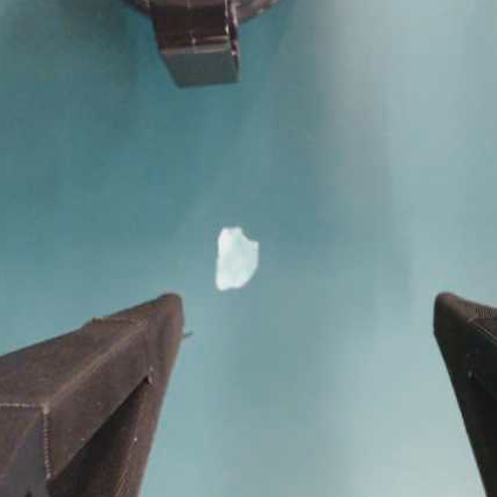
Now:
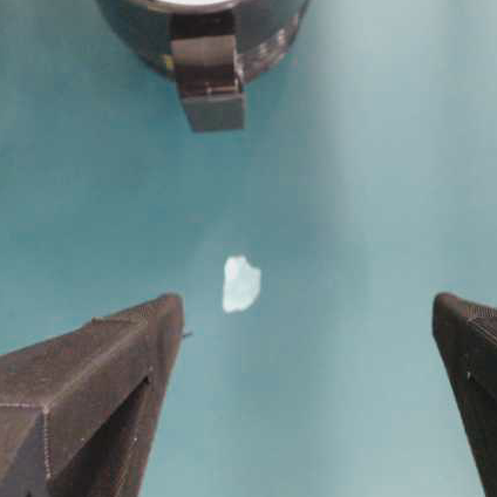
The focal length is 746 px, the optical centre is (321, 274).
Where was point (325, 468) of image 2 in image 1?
[331, 463]
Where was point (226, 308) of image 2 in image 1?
[220, 286]
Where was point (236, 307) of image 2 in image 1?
[231, 285]
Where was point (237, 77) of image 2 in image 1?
[228, 22]
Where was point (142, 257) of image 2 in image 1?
[124, 229]
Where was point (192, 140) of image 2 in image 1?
[179, 93]
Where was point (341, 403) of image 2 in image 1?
[349, 392]
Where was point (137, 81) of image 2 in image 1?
[114, 25]
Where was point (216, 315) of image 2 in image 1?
[210, 296]
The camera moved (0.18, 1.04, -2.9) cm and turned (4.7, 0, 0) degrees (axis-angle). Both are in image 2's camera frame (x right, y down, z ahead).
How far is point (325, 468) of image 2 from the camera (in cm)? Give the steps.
Match in image 1: (331, 463)
Lens distortion: small
Without the rotation = (331, 463) rotated by (-4.7, 0, 0) degrees = (331, 530)
Disparity in y = 530 − 468 = 62 px
Pixels from centre = 530 − 274 = 256 px
Depth = (focal length × move down − pixels from centre × move ahead) ÷ disparity = (746 × 1.04 − 256 × (-2.9)) ÷ 62 = (775.84 − (-742.4)) ÷ 62 = 1518.24 ÷ 62 = 24.5 cm
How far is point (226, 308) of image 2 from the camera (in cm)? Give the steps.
Match in image 1: (220, 286)
Lens distortion: small
Without the rotation = (220, 286) rotated by (-4.7, 0, 0) degrees = (220, 347)
Disparity in y = 347 − 308 = 39 px
Pixels from centre = 347 − 274 = 73 px
Depth = (focal length × move down − pixels from centre × move ahead) ÷ disparity = (746 × 1.04 − 73 × (-2.9)) ÷ 39 = (775.84 − (-211.7)) ÷ 39 = 987.54 ÷ 39 = 25.3 cm
